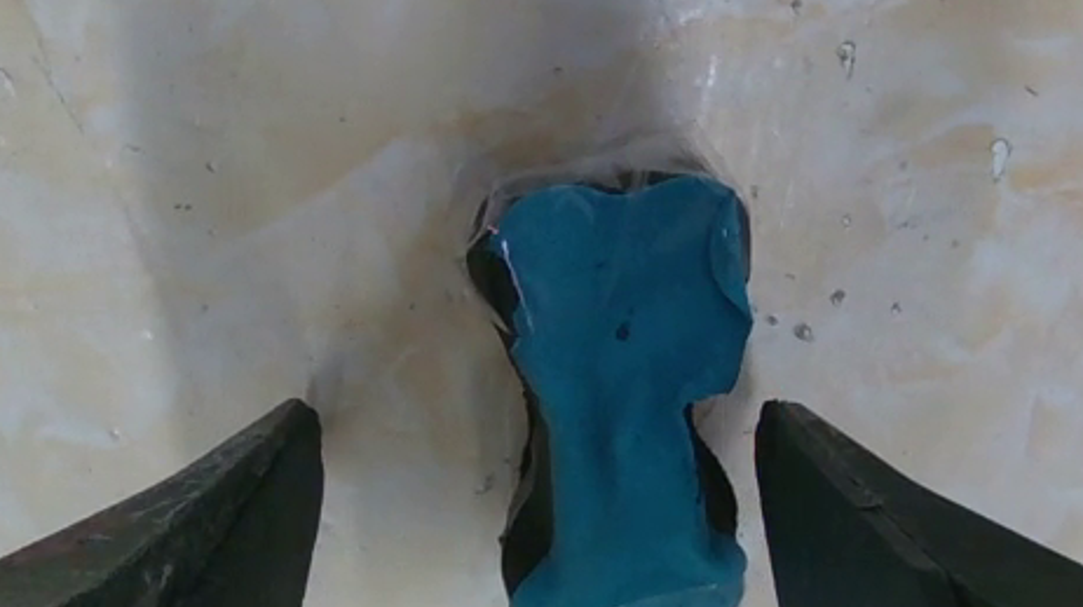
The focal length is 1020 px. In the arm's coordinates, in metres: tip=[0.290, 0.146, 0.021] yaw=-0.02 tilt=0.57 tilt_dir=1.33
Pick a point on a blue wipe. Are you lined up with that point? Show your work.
Blue wipe: at (634, 317)
Spot straight below the gripper: (548, 418)
Gap right in the picture ≈ 0.010 m
Gap up in the picture ≈ 0.020 m
Picture right, in the arm's axes = (cos(yaw), sin(yaw)) = (cos(-0.02), sin(-0.02)) = (1.000, -0.020)
Picture up, in the arm's axes = (-sin(yaw), cos(yaw)) = (0.020, 1.000)
Move = gap right * picture right + gap up * picture up = 0.010 * (1.000, -0.020) + 0.020 * (0.020, 1.000) = (0.010, 0.020) m
New position = tip + move = (0.290, 0.146) + (0.010, 0.020) = (0.300, 0.166) m
Length of the move = sqrt(0.010^2 + 0.020^2) = 0.022 m
Lined up (within 0.02 m)? 0.022 >= 0.02, so no
